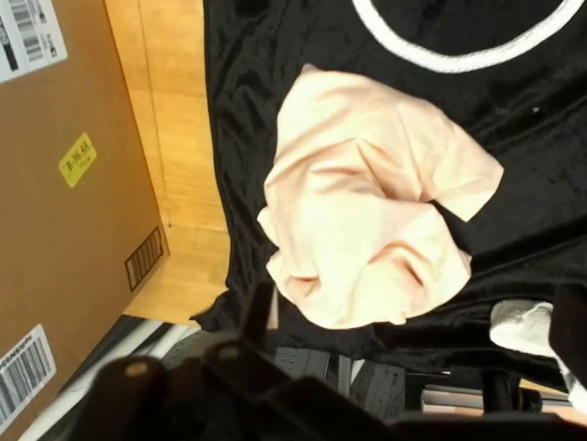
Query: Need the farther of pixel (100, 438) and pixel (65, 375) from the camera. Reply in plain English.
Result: It's pixel (65, 375).
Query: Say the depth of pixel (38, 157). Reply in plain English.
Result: Roughly 40.6 centimetres from the viewpoint.
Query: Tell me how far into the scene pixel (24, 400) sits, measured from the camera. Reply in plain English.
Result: I'd estimate 40.4 centimetres.
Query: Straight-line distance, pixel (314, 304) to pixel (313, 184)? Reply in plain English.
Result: About 11.7 centimetres apart.
